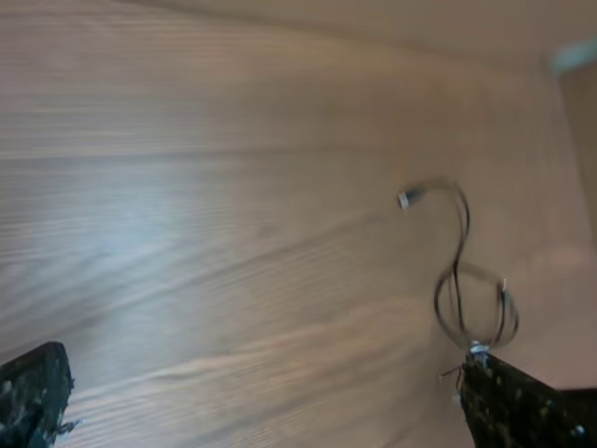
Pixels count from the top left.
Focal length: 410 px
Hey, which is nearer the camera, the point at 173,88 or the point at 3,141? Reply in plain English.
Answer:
It's the point at 3,141.
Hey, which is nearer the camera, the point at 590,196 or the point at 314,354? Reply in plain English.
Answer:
It's the point at 314,354.
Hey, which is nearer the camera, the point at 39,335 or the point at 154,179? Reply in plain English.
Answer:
It's the point at 39,335.
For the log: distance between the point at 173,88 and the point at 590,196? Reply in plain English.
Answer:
I'd say 88.5 cm.
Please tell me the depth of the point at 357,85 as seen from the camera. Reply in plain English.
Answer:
It's about 57.4 cm away.
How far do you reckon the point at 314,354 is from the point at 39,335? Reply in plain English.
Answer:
Looks like 28.5 cm.
